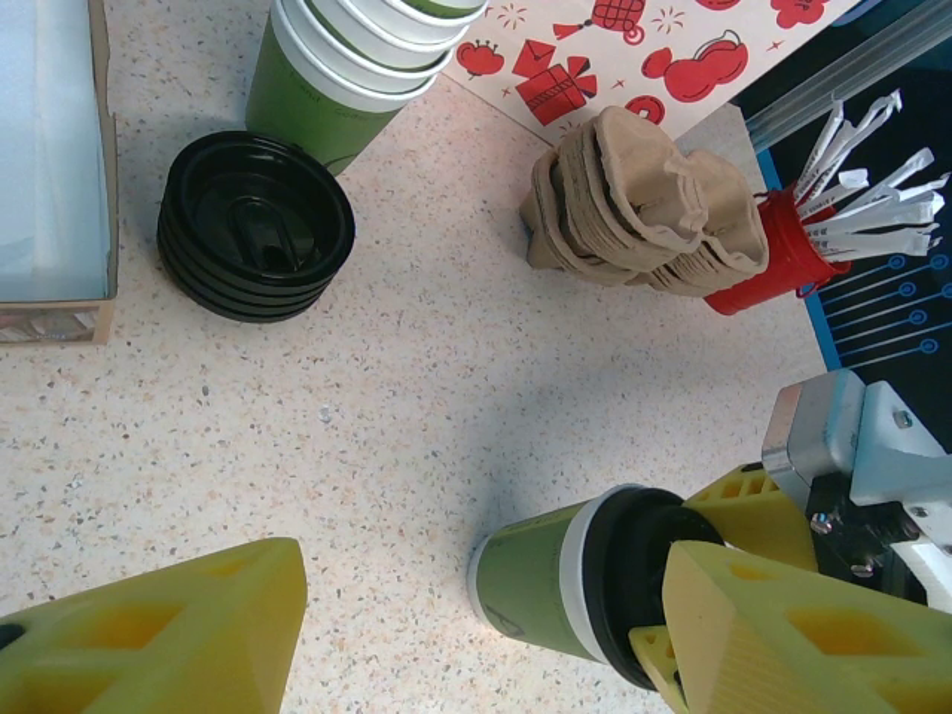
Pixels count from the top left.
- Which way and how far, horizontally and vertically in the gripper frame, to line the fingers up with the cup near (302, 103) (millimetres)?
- 92 mm to the left / 55 mm up
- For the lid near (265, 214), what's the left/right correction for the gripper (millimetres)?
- 115 mm to the left
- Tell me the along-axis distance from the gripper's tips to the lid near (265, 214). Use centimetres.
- 23.1 cm
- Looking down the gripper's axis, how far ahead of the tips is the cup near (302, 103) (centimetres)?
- 24.3 cm
